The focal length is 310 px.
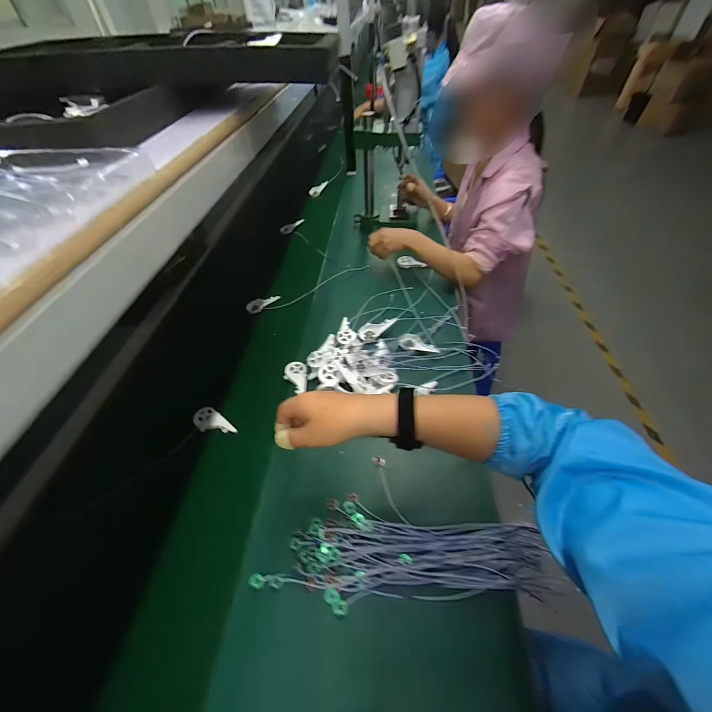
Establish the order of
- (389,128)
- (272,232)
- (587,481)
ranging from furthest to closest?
(272,232) → (389,128) → (587,481)

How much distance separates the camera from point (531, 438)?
0.311 m

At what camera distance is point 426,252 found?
80.3 cm

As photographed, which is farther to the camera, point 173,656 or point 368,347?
point 368,347

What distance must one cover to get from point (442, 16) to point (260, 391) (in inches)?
80.75

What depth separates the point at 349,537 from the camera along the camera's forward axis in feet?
1.517

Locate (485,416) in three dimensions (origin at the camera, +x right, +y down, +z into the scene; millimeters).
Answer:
(139, 65, 335)

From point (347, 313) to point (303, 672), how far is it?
67.4 cm

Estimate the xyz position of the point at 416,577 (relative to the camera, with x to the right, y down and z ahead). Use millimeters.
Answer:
(84, 304, 431)

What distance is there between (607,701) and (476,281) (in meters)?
0.753

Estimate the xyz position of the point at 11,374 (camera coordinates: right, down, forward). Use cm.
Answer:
(-18.8, 1.0, 17.1)

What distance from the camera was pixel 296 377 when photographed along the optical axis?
0.674 metres

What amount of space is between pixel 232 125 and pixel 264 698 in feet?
2.561

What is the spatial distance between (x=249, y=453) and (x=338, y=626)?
1.031 ft

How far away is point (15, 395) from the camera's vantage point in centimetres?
17.3

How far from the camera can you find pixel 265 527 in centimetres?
53.2

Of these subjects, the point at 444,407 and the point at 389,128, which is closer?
the point at 444,407

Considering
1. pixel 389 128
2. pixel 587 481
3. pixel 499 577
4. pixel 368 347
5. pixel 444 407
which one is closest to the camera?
pixel 587 481

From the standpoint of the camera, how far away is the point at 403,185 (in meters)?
1.013

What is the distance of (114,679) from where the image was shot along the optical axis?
0.425 meters

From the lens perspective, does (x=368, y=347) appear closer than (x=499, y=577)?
No

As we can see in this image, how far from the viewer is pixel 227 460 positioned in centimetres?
59.1

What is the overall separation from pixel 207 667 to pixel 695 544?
578 millimetres
